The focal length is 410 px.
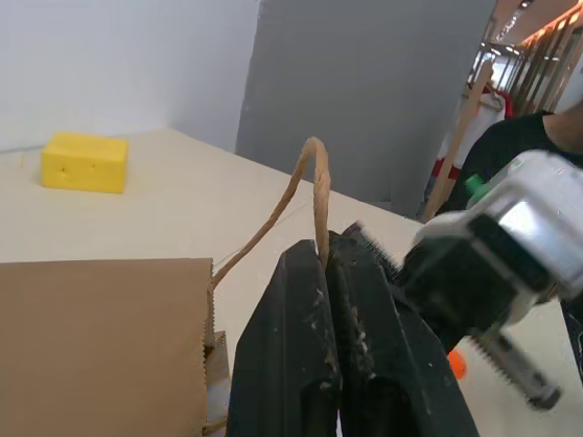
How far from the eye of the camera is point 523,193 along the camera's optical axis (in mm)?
141

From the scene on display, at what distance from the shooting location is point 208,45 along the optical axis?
0.855 metres

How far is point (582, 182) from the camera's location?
14.2 cm

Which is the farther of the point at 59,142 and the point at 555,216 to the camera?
the point at 59,142

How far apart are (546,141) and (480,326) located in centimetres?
93.6

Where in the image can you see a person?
(552, 145)

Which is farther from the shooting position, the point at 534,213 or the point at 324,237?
the point at 534,213

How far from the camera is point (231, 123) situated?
3.341 feet

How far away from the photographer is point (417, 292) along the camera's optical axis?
0.527 feet

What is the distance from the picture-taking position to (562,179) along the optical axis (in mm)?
141

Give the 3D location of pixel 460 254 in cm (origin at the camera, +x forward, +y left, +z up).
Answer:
(15.0, -6.2, -1.3)

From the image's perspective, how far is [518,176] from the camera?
143 mm

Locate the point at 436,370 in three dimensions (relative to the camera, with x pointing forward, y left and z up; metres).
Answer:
(0.060, -0.021, -0.022)

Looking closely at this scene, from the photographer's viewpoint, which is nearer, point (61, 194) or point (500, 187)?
point (500, 187)

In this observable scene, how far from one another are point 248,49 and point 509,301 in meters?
0.931

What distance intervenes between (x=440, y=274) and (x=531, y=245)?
32 millimetres

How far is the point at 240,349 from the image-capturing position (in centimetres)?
6.4

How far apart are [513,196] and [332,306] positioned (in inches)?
4.05
